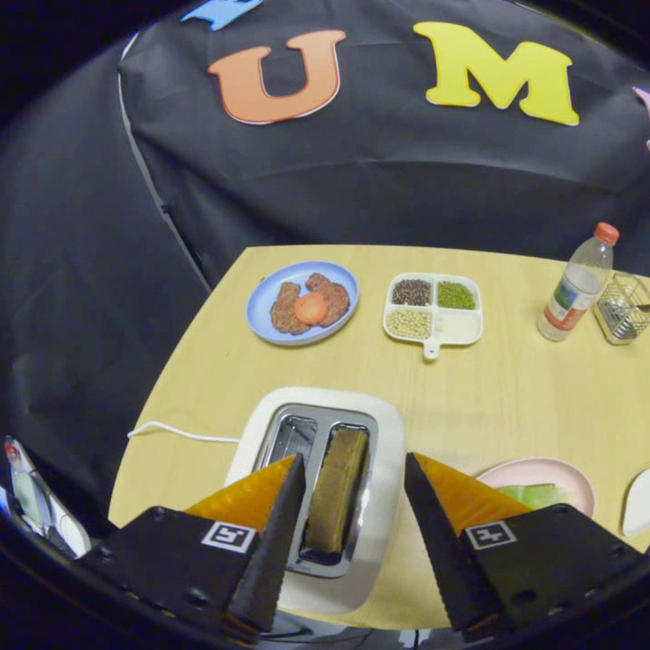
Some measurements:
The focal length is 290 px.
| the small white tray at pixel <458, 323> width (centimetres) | 16.3 |
